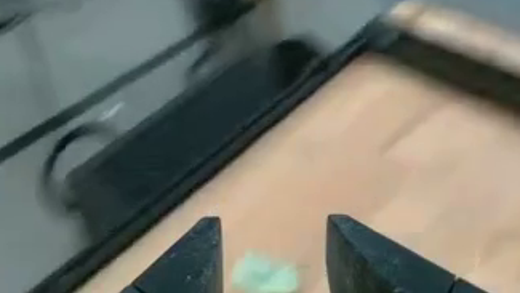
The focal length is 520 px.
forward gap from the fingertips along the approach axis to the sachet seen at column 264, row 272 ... 31 centimetres
